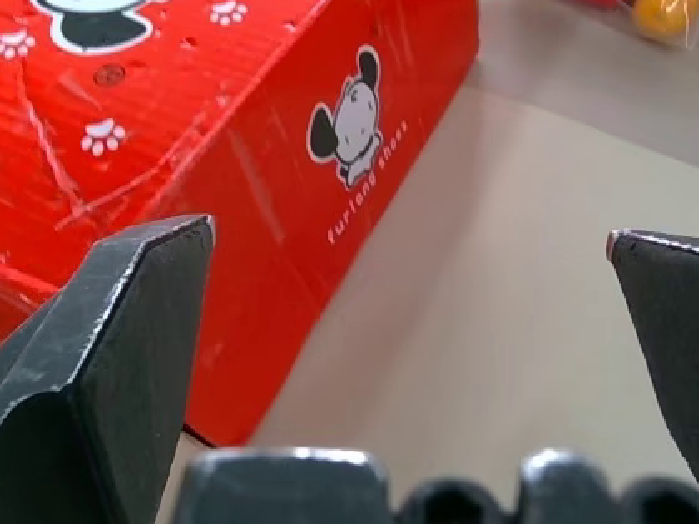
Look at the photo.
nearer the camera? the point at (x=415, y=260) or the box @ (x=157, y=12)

the box @ (x=157, y=12)

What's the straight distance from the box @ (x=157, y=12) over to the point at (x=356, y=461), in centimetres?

about 14.6 centimetres

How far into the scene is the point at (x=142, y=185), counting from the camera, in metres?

about 0.139 metres

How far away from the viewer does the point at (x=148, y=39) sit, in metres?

about 0.162 metres

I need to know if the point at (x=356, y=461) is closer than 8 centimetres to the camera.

yes

